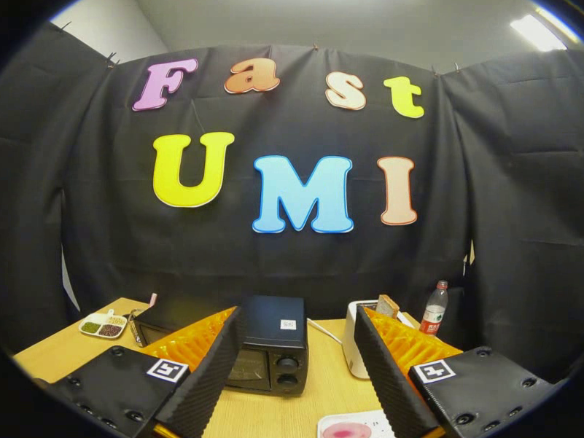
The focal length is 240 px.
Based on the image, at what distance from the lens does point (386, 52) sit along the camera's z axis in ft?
2.812

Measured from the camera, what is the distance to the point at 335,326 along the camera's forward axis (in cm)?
72.6

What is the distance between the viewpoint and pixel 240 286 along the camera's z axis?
79.0 cm

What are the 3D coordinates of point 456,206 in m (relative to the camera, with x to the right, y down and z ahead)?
(0.677, -0.055, 0.799)

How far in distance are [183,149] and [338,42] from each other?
975 mm

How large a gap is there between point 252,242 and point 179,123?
1.971ft

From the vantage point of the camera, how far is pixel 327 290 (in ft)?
2.690

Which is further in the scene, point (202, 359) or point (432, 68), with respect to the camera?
point (432, 68)

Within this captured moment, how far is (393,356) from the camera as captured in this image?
7.8 cm

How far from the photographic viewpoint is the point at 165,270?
0.761 metres

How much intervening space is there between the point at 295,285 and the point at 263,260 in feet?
0.504

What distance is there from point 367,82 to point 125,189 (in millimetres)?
1145

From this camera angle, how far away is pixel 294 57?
80.6cm

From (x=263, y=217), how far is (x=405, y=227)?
546 millimetres

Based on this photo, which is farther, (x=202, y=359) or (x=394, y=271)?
(x=394, y=271)

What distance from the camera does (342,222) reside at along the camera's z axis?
2.695 feet

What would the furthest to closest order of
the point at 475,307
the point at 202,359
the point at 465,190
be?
1. the point at 465,190
2. the point at 475,307
3. the point at 202,359

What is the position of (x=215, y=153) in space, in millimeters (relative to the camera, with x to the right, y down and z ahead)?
(-279, -268, 786)

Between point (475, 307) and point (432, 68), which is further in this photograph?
point (432, 68)

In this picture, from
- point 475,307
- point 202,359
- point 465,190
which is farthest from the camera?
point 465,190

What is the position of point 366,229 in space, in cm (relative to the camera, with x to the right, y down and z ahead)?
(27.2, 4.4, 83.3)

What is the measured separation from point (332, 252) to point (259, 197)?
337 mm

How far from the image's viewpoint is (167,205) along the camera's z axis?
76.7cm
